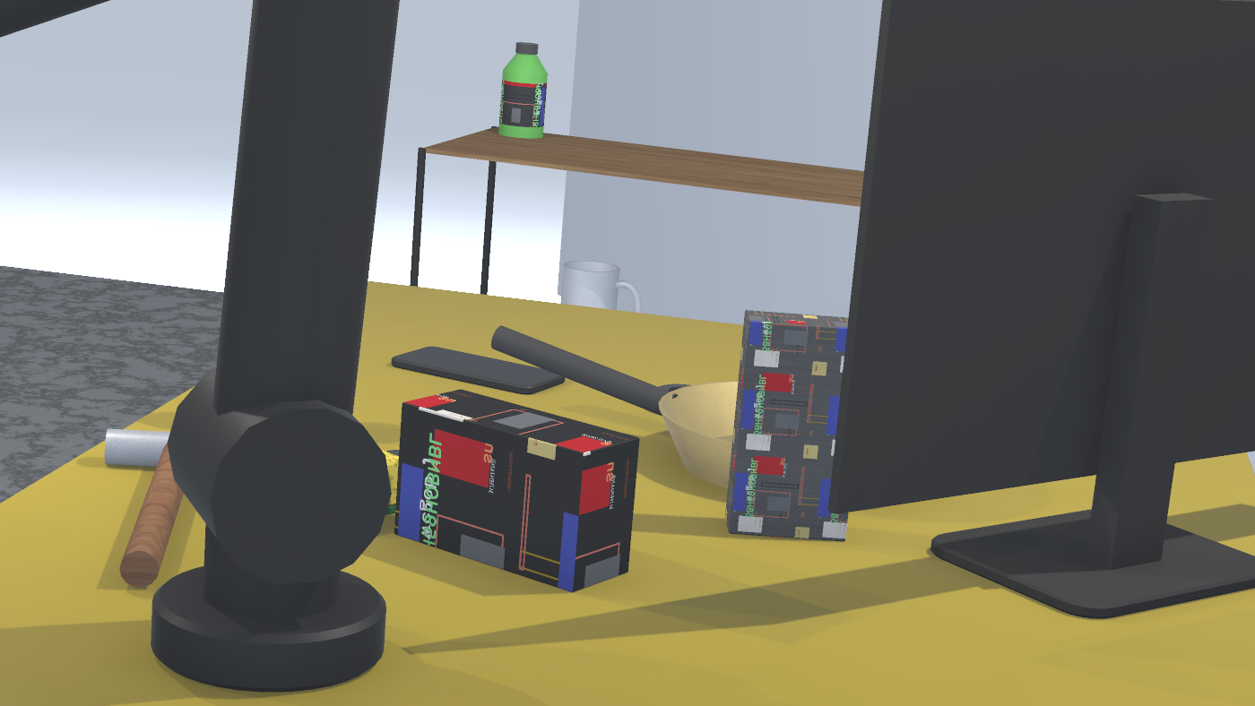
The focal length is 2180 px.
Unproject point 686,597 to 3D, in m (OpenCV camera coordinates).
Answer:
(0.040, 0.165, 1.474)

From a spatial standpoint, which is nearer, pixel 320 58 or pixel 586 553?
pixel 320 58

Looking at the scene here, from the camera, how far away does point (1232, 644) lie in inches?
57.90

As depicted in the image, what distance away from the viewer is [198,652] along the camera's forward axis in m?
1.251

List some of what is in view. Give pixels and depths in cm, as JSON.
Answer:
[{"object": "hammer", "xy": [154, 504], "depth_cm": 149.2}]

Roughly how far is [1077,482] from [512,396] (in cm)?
50.4

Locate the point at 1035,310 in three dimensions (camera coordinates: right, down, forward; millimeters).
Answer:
(281, -29, 1504)

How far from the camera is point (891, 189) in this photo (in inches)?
54.98

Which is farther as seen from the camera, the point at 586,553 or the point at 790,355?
the point at 790,355

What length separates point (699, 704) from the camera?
1289 mm

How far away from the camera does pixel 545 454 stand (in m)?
1.460

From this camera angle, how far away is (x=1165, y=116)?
1.538 meters

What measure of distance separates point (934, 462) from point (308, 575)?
45.4 cm

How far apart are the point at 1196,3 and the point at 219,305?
513.9 cm

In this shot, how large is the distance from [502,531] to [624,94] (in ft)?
16.807

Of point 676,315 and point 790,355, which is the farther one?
point 676,315

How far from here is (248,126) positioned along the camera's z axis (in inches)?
48.29

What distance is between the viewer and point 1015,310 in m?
1.492
